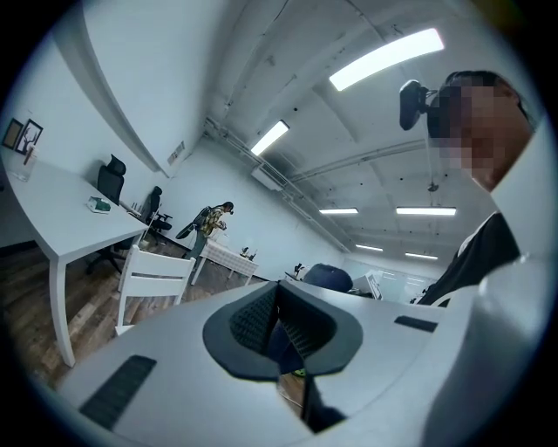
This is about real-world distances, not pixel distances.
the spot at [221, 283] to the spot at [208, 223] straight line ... 124.0cm
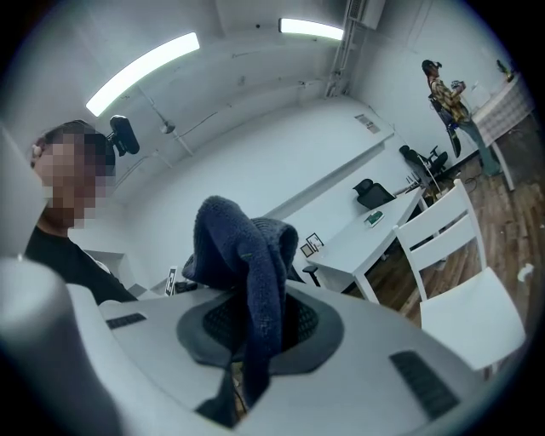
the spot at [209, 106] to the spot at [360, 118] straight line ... 278.2cm
